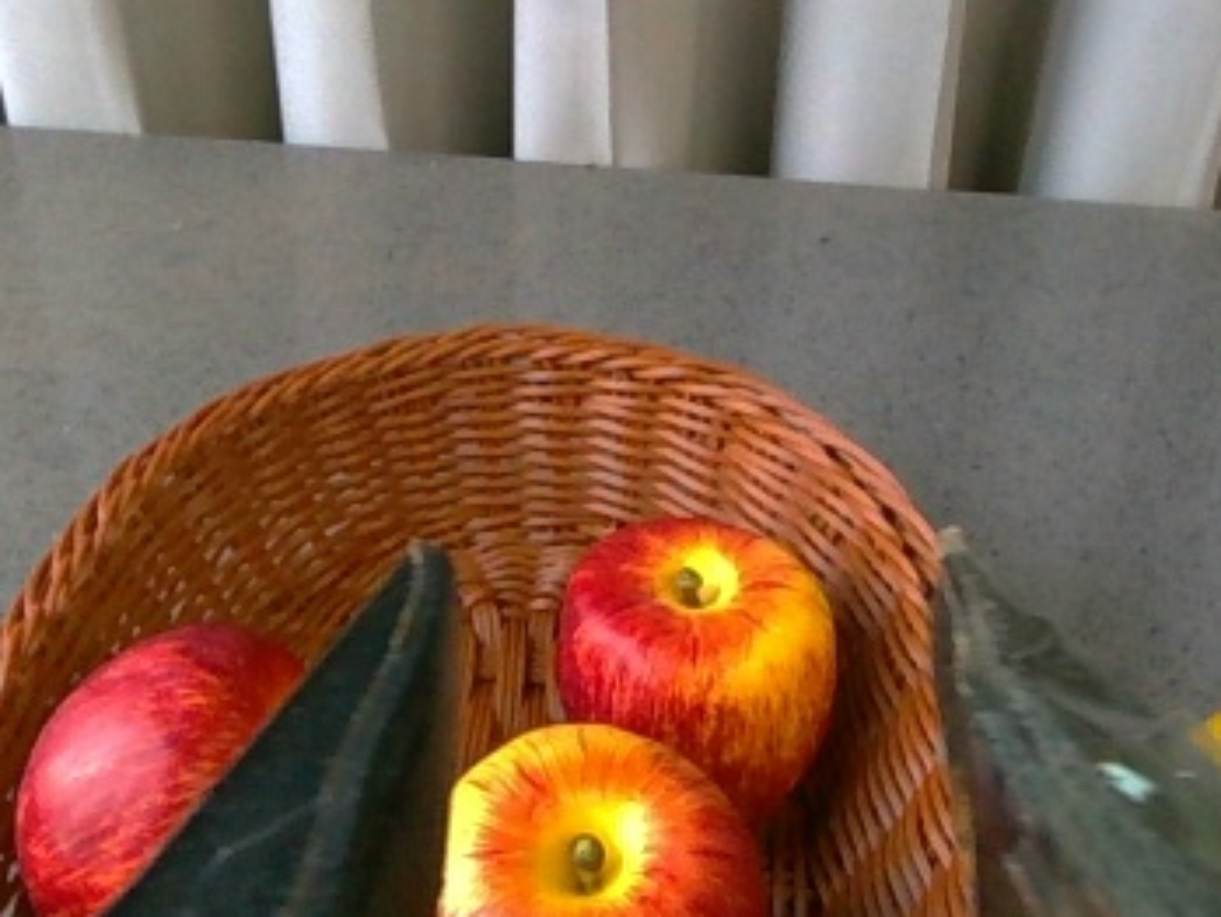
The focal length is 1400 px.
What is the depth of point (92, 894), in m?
0.276
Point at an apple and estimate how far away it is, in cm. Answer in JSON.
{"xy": [694, 624], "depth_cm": 32.5}
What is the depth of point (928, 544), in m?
0.350
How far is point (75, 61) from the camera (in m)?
0.692
